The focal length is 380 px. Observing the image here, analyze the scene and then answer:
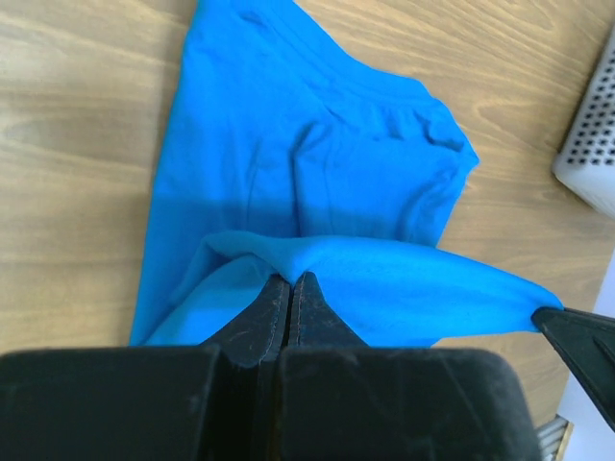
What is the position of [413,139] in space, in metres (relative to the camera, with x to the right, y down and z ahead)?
(0.084, -0.078, 0.306)

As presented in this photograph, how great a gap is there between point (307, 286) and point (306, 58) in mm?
178

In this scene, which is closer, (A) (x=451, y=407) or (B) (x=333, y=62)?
(A) (x=451, y=407)

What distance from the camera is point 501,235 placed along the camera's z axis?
0.422 metres

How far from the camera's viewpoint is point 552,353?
1.950 feet

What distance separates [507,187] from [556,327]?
20.0 cm

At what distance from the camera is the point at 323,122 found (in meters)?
0.262

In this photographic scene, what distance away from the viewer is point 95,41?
7.22 inches

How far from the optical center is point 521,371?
0.551m

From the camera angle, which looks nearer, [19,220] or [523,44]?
[19,220]

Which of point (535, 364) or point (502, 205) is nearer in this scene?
point (502, 205)

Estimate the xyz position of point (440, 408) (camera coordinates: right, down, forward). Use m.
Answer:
(0.011, 0.014, 0.031)

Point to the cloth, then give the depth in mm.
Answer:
(317, 173), 271 mm

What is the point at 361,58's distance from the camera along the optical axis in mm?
266

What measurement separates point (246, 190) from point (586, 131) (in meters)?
0.390

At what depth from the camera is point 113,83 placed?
0.630 ft

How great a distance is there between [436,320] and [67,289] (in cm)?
21.8

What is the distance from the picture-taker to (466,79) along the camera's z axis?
0.326m
